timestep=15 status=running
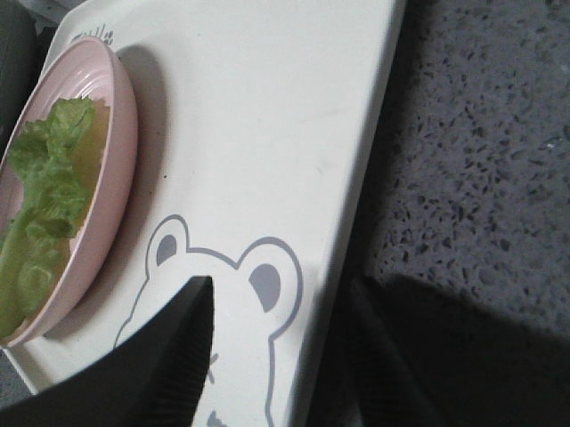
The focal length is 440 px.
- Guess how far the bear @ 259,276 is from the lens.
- 6.2 inches
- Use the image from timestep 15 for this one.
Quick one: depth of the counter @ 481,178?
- 4.6 inches
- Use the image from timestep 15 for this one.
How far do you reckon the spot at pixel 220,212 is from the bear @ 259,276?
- 1.5 inches
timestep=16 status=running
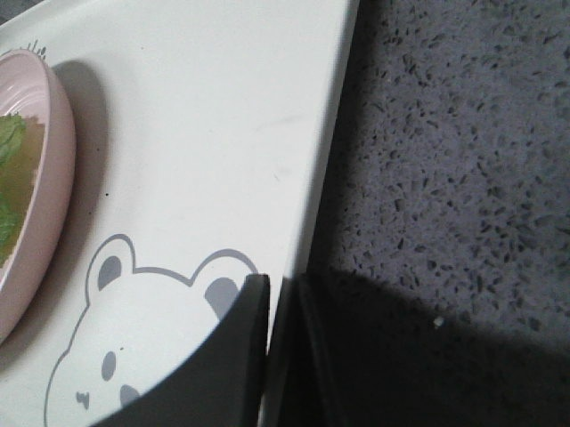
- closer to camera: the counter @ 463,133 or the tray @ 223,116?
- the counter
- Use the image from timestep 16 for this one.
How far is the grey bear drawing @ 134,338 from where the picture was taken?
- 6.4 inches
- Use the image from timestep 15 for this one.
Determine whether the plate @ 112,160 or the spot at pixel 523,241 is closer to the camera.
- the spot at pixel 523,241
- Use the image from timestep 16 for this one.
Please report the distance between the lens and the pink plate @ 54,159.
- 7.6 inches
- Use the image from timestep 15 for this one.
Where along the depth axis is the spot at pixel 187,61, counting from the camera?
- 9.2 inches
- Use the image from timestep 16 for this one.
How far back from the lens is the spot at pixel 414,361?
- 4.1 inches
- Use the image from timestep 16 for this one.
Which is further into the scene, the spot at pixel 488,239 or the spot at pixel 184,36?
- the spot at pixel 184,36
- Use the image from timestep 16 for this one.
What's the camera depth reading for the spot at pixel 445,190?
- 4.6 inches
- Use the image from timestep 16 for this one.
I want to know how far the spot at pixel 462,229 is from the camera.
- 4.4 inches
